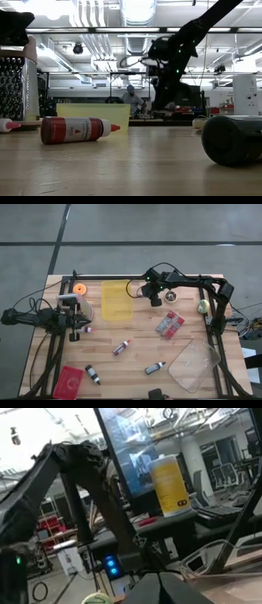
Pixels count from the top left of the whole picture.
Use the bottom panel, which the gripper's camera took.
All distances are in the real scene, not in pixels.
distance from the spot at pixel <21, 434> to the spot at pixel <152, 502> = 4.2 m
distance camera to the spot at pixel <16, 436> = 5.0 m
lens-to-spot at pixel <201, 465> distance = 5.1 m
distance camera to the spot at pixel <21, 434> = 5.0 m
closer: the spot at pixel <16, 461> or the spot at pixel <108, 547> = The spot at pixel <108, 547>
estimated depth of the spot at pixel <152, 502> = 1.3 m
